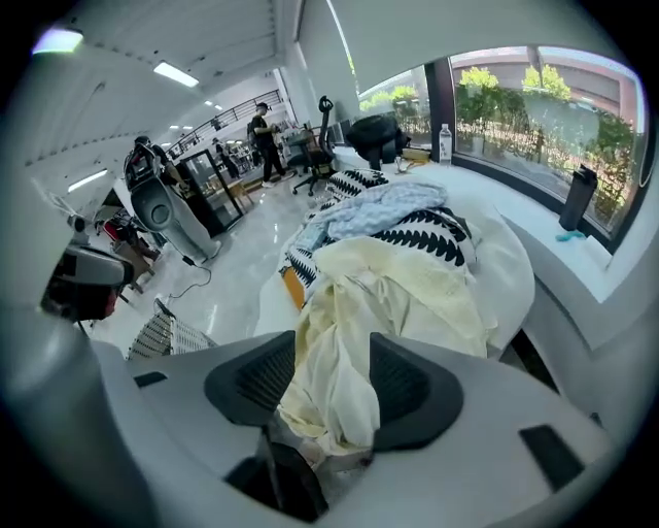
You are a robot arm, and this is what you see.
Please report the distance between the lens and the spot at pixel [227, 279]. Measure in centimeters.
105.9 centimeters.
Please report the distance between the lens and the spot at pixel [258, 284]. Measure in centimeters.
94.1 centimeters.
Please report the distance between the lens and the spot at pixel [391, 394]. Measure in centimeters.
6.7 centimeters.
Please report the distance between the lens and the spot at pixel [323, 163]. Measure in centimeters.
176.1 centimeters.
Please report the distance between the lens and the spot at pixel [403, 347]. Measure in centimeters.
6.9 centimeters.
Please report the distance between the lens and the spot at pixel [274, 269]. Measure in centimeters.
100.1 centimeters.
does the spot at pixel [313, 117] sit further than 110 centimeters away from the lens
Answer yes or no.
Yes.
